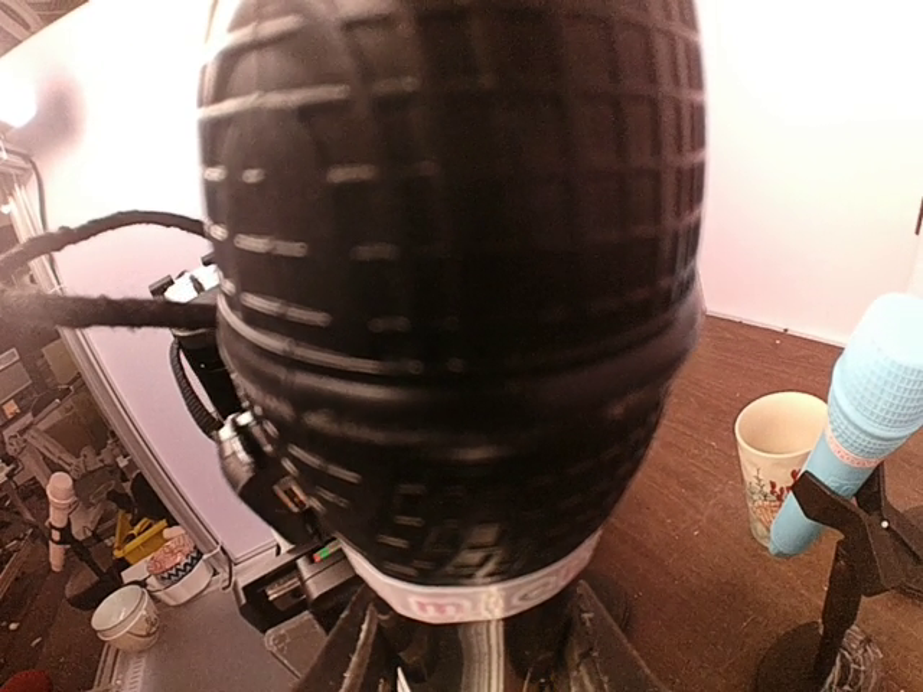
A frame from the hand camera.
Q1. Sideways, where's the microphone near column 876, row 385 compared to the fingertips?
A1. Right by 13.8 cm.

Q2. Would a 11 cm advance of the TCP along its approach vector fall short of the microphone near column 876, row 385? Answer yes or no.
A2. No.

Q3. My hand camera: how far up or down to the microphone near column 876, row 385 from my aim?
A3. Up by 2.2 cm.

